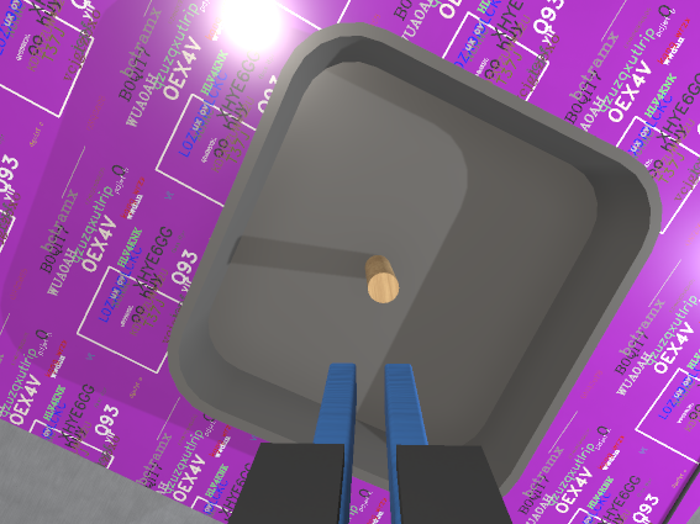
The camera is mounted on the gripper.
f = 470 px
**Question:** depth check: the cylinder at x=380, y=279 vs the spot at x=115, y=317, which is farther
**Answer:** The spot at x=115, y=317

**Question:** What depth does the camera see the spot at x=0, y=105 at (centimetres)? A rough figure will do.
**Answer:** 37 cm

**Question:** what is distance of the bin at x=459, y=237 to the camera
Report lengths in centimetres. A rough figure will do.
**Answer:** 38 cm

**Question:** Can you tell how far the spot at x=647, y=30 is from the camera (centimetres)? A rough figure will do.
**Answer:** 36 cm

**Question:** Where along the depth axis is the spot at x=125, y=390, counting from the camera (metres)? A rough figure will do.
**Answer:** 0.41 m

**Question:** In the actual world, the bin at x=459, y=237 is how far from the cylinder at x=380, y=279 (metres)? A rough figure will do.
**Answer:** 0.10 m

